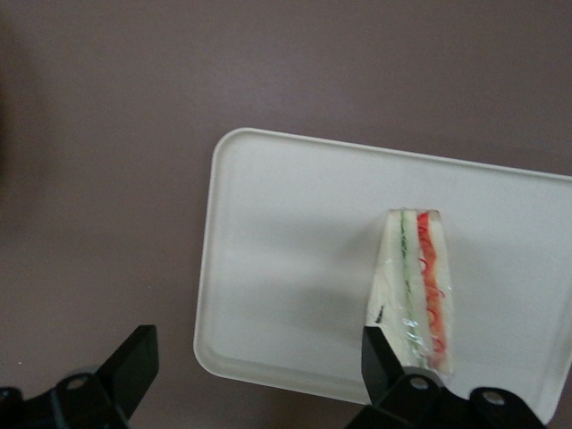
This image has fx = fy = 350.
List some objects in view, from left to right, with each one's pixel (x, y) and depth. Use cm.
1. white plastic tray: [294, 223], 34.9 cm
2. wrapped sandwich: [410, 300], 31.2 cm

